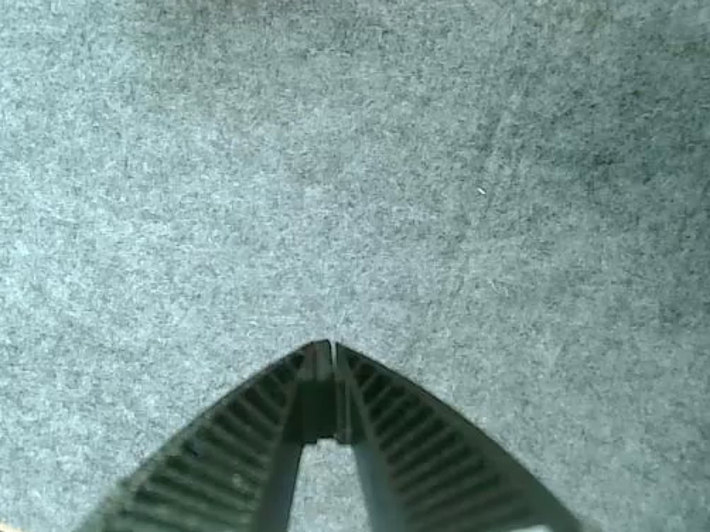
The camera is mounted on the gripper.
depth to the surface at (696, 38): 0.226m
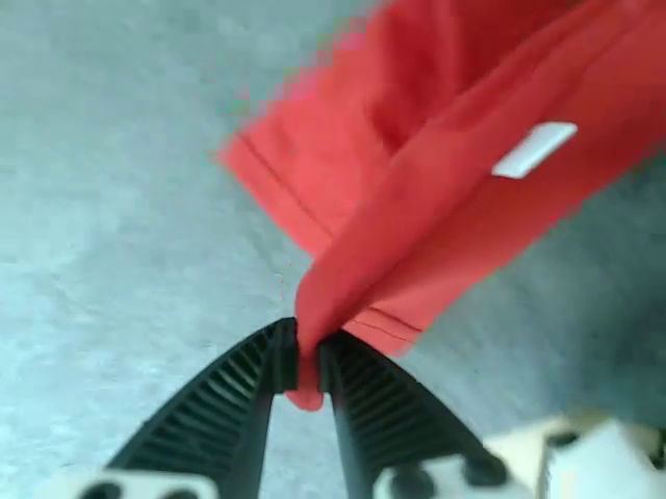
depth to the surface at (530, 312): 0.240m
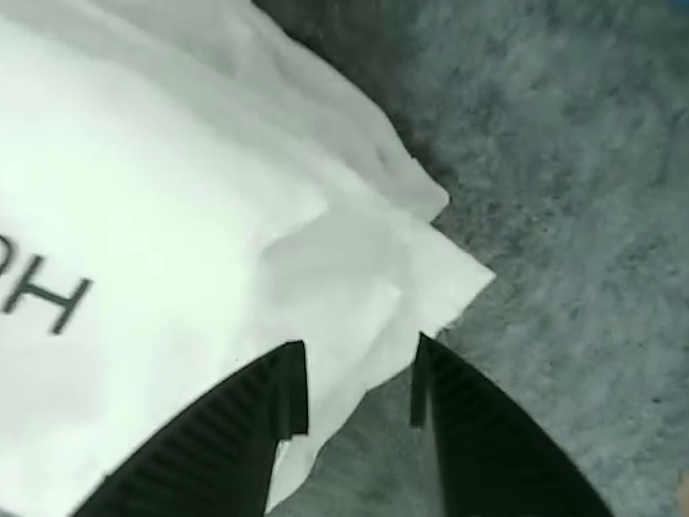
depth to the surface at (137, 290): 0.188m
